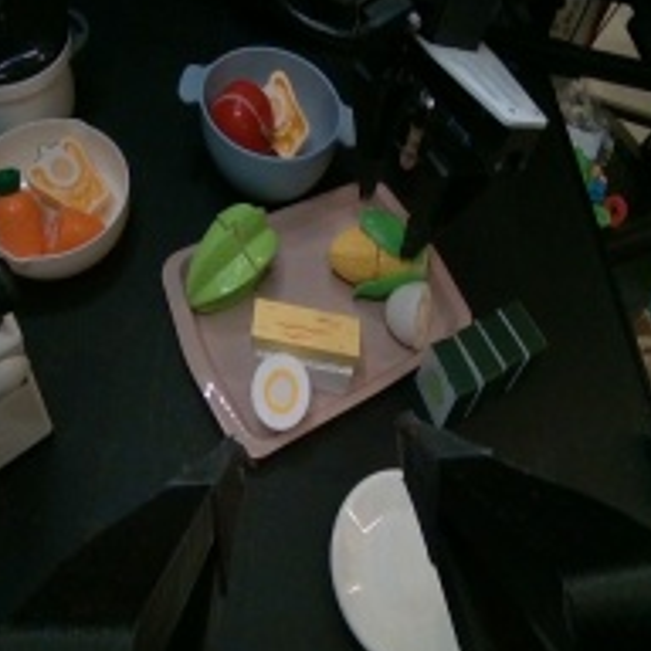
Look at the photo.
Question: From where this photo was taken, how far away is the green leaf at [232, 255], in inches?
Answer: 15.8 in

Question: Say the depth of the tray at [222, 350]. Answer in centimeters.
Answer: 39.0 cm

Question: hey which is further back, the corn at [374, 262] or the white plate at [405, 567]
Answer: the corn

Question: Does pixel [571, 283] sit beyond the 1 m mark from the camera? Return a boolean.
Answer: false

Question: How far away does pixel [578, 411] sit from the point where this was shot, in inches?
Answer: 16.9 in

